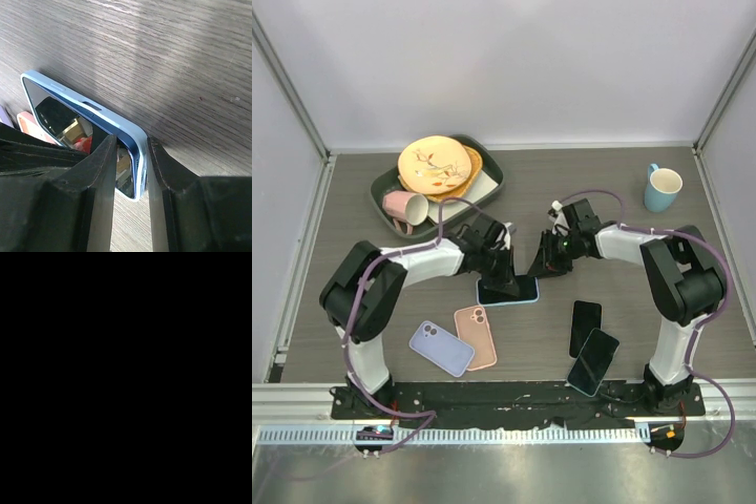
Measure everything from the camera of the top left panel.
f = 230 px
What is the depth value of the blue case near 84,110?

0.168m

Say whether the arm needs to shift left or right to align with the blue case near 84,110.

left

